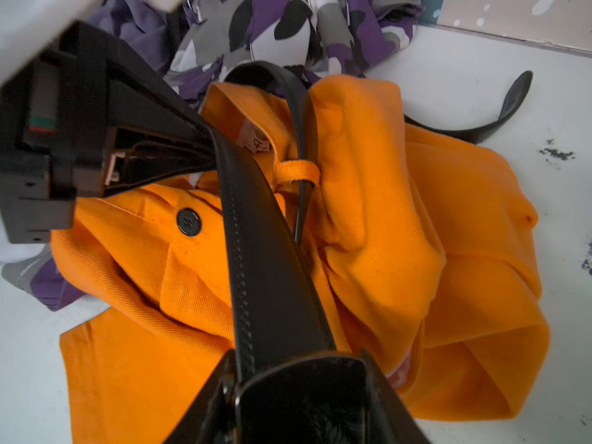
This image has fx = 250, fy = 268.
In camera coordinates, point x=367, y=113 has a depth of 5.9 inches.
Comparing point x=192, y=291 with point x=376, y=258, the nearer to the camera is point x=376, y=258.
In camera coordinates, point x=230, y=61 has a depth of 10.5 inches.
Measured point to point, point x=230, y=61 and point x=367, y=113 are 7.5 inches apart.
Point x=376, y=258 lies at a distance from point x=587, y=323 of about 8.0 inches.
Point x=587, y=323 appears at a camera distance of 7.6 inches.
